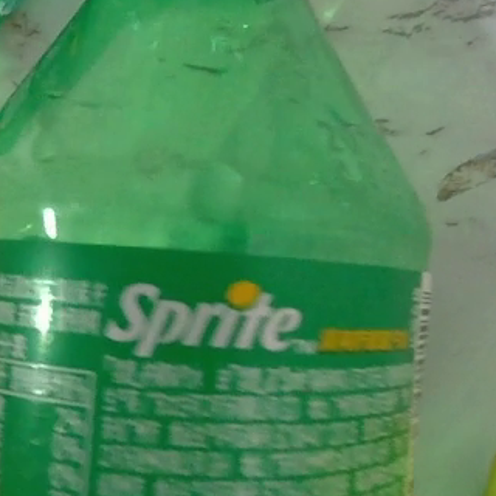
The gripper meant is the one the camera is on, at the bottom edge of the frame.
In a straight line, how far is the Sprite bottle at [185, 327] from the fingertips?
0.045 meters in a straight line.

